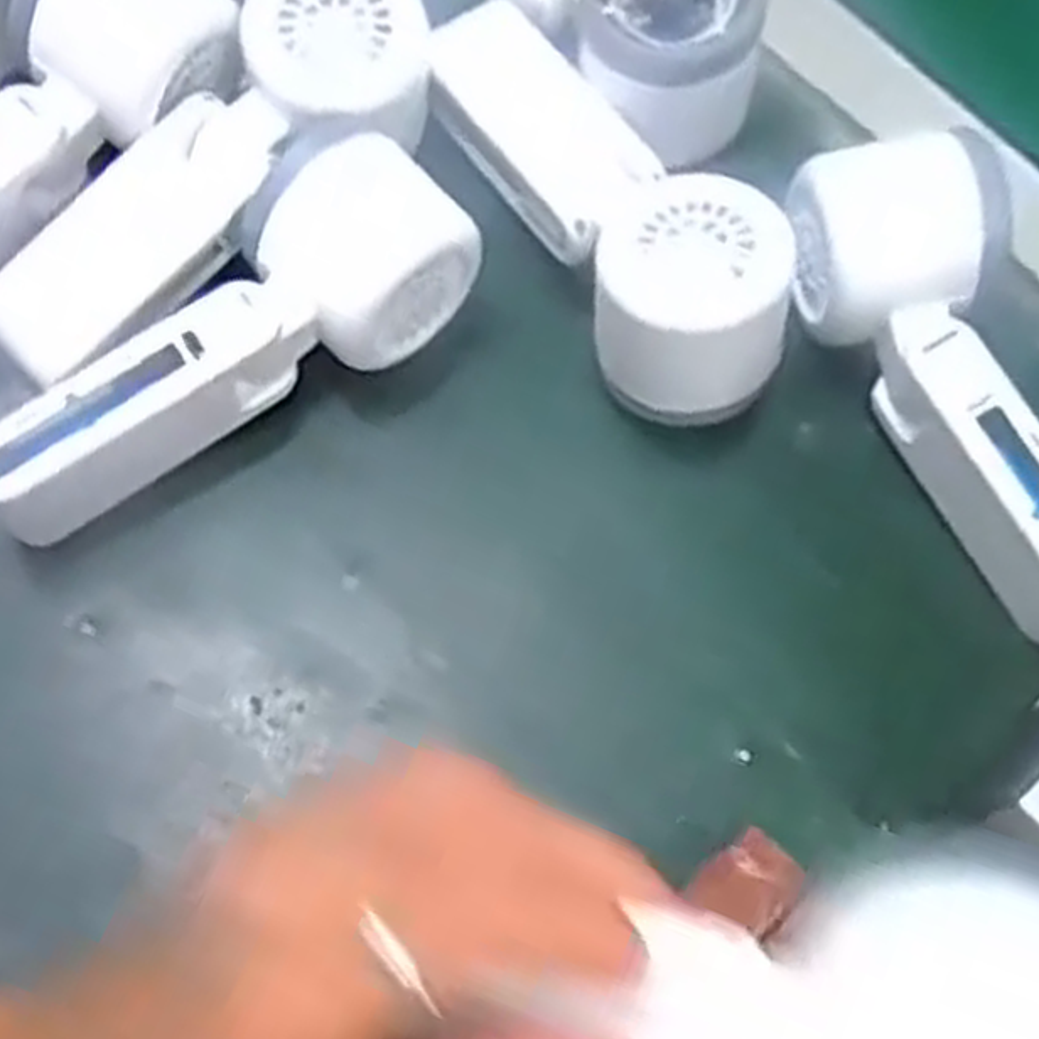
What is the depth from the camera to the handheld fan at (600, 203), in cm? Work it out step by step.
Edge pixels: (493, 0), (747, 409)
Real size across the view ≈ 15.3 cm
Size in pixels = √((747 - 493)² + (409 - 0)²) = 481 px
Focal length ≈ 1290 px
Depth = focal length · real size / size in pixels = 1290 · 15.3 / 481 = 41.0 cm
